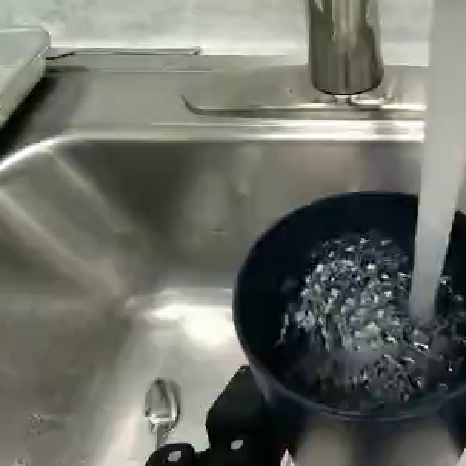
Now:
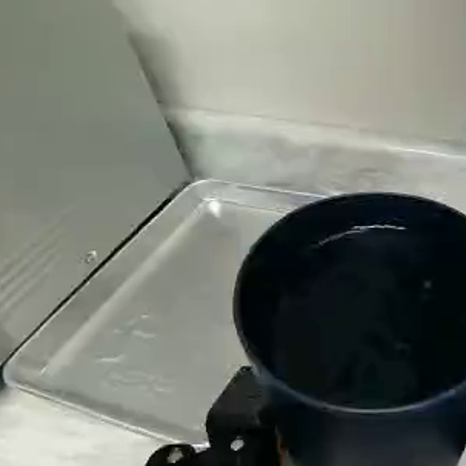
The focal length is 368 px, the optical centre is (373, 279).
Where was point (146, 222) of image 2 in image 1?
out of view
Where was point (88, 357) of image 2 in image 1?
out of view
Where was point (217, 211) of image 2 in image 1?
out of view
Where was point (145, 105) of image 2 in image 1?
out of view
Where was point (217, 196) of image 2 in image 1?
out of view
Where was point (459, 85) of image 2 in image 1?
out of view
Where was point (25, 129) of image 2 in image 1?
out of view
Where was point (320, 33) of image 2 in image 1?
out of view
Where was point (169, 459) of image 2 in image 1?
on the gripper
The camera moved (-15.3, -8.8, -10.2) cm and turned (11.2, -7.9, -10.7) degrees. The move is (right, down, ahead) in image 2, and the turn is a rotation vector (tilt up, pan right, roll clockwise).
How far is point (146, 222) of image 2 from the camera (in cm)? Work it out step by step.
In image 1: out of view, so can't triangulate
Estimated depth ≈ 45.3 cm
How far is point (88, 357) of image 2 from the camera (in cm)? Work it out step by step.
In image 1: out of view, so can't triangulate
Estimated depth ≈ 35.6 cm
